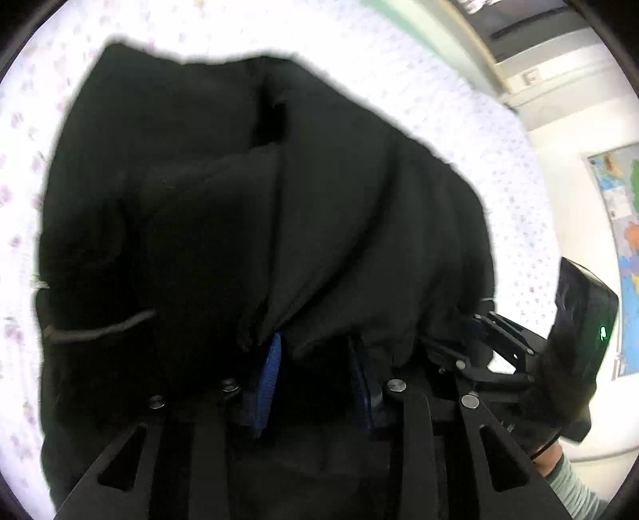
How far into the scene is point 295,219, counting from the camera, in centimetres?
10.3 cm.
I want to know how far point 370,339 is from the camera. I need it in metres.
0.117 m.
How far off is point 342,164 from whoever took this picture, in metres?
0.109 m.
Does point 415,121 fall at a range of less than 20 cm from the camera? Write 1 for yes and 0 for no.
0
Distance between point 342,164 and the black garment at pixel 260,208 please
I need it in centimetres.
4.4 cm.
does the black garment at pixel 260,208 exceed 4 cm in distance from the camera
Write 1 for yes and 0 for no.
1
